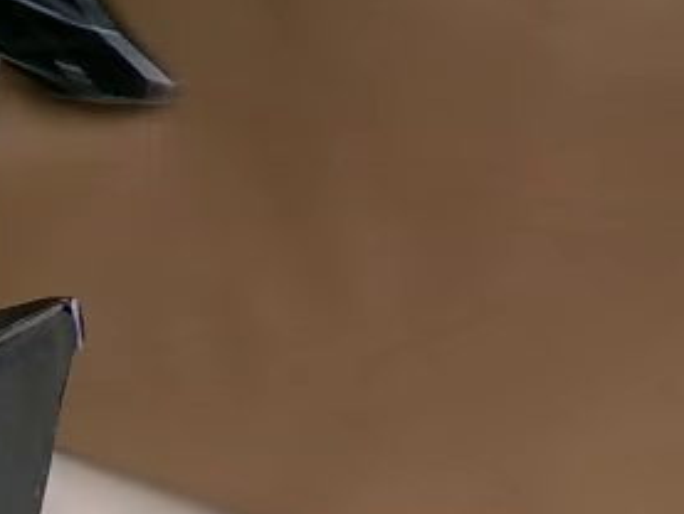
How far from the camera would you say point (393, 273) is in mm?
200

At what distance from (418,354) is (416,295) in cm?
1.3

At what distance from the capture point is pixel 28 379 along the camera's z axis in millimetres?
87

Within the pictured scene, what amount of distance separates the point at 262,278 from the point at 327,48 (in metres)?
0.05

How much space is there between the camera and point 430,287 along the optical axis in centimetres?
19.8

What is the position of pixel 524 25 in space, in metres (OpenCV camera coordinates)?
(0.034, -0.043, 0.179)

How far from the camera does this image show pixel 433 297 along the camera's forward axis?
0.652 feet

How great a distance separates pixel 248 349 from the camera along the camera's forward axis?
0.22 meters

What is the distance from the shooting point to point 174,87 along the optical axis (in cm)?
20.9

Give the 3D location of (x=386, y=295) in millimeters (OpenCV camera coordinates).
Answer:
(9, 8, 202)

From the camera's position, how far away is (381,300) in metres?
0.20

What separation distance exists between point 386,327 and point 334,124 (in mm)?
43

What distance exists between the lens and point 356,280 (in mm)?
203

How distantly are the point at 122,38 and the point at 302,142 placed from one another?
0.04 metres

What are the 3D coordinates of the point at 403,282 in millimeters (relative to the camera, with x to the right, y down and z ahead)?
(13, 5, 200)

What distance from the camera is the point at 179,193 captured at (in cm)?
21.4
